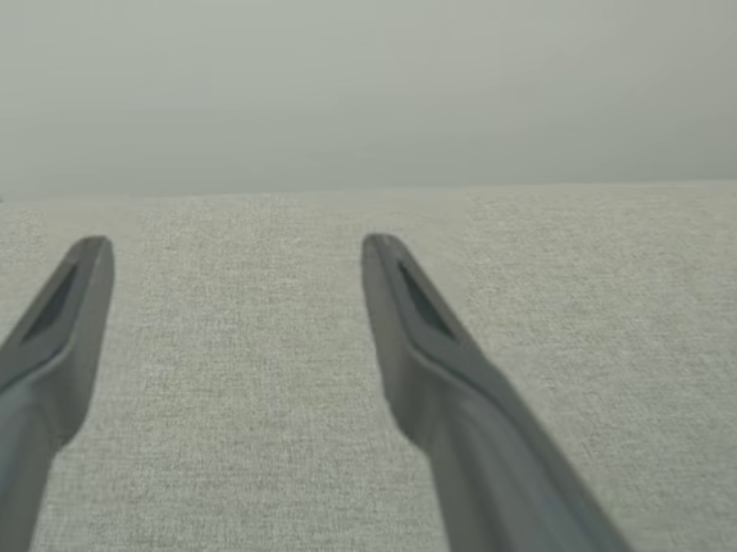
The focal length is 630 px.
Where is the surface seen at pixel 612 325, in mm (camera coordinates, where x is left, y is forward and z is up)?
(-112, 335, -22)

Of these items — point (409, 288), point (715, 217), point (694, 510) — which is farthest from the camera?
point (715, 217)

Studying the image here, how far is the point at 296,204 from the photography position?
1.426 feet

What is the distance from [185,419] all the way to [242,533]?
2.22 inches

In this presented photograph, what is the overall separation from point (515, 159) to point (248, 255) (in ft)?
1.461

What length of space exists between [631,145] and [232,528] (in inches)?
25.49

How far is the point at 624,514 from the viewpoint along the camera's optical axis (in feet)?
0.829

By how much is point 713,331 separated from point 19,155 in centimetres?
64.4

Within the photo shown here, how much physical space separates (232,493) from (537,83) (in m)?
0.567

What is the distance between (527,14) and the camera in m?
0.634

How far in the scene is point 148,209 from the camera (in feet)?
1.375

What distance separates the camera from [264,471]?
24.7 centimetres

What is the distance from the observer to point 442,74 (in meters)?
0.658

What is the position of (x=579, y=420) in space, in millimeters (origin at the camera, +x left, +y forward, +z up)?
(-82, 284, -57)

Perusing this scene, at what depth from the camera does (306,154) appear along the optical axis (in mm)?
689

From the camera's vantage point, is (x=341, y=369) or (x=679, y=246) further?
(x=679, y=246)

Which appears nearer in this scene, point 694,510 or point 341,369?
point 694,510

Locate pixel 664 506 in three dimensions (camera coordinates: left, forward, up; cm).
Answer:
(-10.1, 25.7, -8.0)

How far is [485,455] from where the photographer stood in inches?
2.91

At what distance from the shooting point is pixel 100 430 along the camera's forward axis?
25.0 cm

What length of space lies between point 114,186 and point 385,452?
53.8 cm

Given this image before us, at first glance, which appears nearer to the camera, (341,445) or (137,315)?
(341,445)

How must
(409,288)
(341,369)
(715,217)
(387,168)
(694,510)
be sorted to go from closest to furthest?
(409,288), (694,510), (341,369), (715,217), (387,168)
